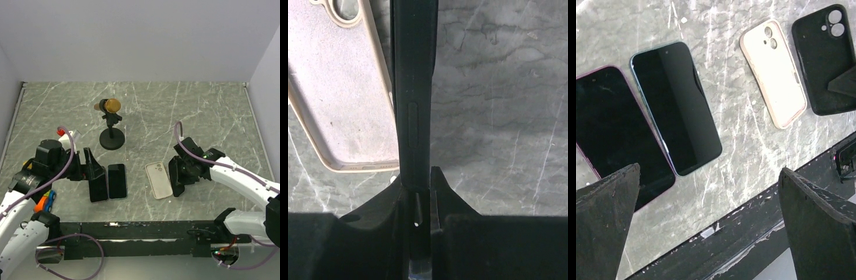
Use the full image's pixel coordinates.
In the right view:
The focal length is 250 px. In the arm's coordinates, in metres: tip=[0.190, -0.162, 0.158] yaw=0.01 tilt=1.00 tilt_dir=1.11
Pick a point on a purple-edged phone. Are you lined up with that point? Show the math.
Purple-edged phone: pixel (609, 131)
Where the gripper would land if lowered straight down: (637, 153)
Offset right in the image: about -0.028 m
Offset up in the image: about 0.023 m
Image right, in the arm's axes = (cos(yaw), sin(yaw)) = (cos(0.01), sin(0.01)) = (1.000, 0.010)
Image up, in the arm's axes = (-sin(yaw), cos(yaw)) = (-0.010, 1.000)
Move = offset right * image right + offset up * image up = -0.028 * (1.000, 0.010) + 0.023 * (-0.010, 1.000) = (-0.028, 0.023) m
Target = tip + move = (0.190, -0.162) + (-0.028, 0.023) = (0.162, -0.139) m
Length of the move = sqrt((-0.028)^2 + 0.023^2) = 0.036 m
Lined up (within 0.02 m)? 0.036 >= 0.02, so no
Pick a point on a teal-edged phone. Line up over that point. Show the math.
Teal-edged phone: pixel (676, 108)
Where the gripper would land if lowered straight down: (637, 153)
Offset right in the image: about 0.044 m
Offset up in the image: about 0.050 m
Image right, in the arm's axes = (cos(yaw), sin(yaw)) = (cos(0.01), sin(0.01)) = (1.000, 0.010)
Image up, in the arm's axes = (-sin(yaw), cos(yaw)) = (-0.010, 1.000)
Move = offset right * image right + offset up * image up = 0.044 * (1.000, 0.010) + 0.050 * (-0.010, 1.000) = (0.043, 0.050) m
Target = tip + move = (0.190, -0.162) + (0.043, 0.050) = (0.233, -0.112) m
Length of the move = sqrt(0.043^2 + 0.050^2) = 0.066 m
Lined up already (within 0.02 m)? 0.066 >= 0.02, so no
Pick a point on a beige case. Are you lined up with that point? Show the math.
Beige case: pixel (772, 73)
Where the gripper would land if lowered straight down: (637, 153)
Offset right in the image: about 0.202 m
Offset up in the image: about 0.112 m
Image right, in the arm's axes = (cos(yaw), sin(yaw)) = (cos(0.01), sin(0.01)) = (1.000, 0.010)
Image up, in the arm's axes = (-sin(yaw), cos(yaw)) = (-0.010, 1.000)
Move = offset right * image right + offset up * image up = 0.202 * (1.000, 0.010) + 0.112 * (-0.010, 1.000) = (0.201, 0.114) m
Target = tip + move = (0.190, -0.162) + (0.201, 0.114) = (0.391, -0.048) m
Length of the move = sqrt(0.201^2 + 0.114^2) = 0.231 m
Lined up (within 0.02 m)? 0.231 >= 0.02, so no
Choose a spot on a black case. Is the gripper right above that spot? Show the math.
Black case: pixel (825, 59)
Where the gripper would land if lowered straight down: (637, 153)
Offset right in the image: about 0.261 m
Offset up in the image: about 0.131 m
Image right, in the arm's axes = (cos(yaw), sin(yaw)) = (cos(0.01), sin(0.01)) = (1.000, 0.010)
Image up, in the arm's axes = (-sin(yaw), cos(yaw)) = (-0.010, 1.000)
Move = offset right * image right + offset up * image up = 0.261 * (1.000, 0.010) + 0.131 * (-0.010, 1.000) = (0.260, 0.134) m
Target = tip + move = (0.190, -0.162) + (0.260, 0.134) = (0.450, -0.028) m
Length of the move = sqrt(0.260^2 + 0.134^2) = 0.292 m
Lined up (within 0.02 m)? 0.292 >= 0.02, so no
